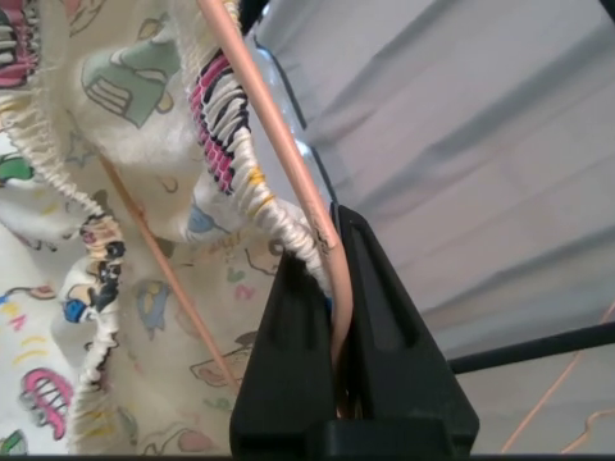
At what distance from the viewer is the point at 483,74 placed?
4.090 ft

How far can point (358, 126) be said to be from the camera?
5.359 feet

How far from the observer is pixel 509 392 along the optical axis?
4.222 feet

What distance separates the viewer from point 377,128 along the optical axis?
1.567 m

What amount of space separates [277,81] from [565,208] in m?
1.216

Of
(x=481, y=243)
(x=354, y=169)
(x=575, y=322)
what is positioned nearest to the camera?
(x=575, y=322)

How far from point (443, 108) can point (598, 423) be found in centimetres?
99.9

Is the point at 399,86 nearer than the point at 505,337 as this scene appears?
No

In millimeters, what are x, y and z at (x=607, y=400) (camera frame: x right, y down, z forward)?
(783, 444, 1101)

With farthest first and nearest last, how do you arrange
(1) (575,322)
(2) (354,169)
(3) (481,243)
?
(2) (354,169) > (3) (481,243) > (1) (575,322)

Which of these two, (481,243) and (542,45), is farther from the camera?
(481,243)

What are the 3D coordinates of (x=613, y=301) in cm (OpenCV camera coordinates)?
(76.1, 17.8, 105.5)

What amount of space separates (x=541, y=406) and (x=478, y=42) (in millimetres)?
1086

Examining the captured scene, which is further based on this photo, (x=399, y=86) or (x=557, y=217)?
(x=399, y=86)

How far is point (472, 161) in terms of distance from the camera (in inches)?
51.91

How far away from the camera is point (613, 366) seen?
1.079 m

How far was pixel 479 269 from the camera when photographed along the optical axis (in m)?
1.338

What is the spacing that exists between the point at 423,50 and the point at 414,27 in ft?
0.266

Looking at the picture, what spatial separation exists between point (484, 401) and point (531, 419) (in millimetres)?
132

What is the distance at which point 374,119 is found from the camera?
1.574 metres

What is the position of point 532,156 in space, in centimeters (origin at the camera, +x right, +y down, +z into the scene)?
(63.1, -20.8, 118.8)

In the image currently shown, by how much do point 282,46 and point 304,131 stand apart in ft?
1.415

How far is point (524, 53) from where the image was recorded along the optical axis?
1153 millimetres
